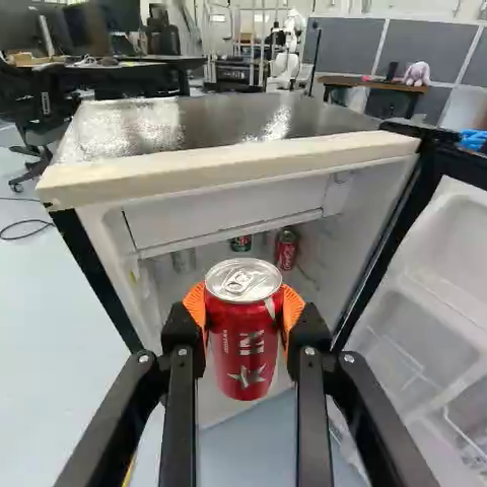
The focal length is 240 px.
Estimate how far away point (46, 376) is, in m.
0.84
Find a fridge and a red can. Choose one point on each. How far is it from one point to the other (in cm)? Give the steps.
Fridge: pixel (428, 264), depth ~ 34.9 cm
Red can: pixel (242, 294), depth ~ 15.9 cm
Gap across the image ~ 26.8 cm
Depth gap = 34.9 - 15.9 = 19.0 cm
Total distance = sqrt(gap across the image**2 + depth gap**2) = sqrt(26.8**2 + 19.0**2) = 32.9 cm
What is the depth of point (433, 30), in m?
2.36
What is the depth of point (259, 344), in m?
0.17
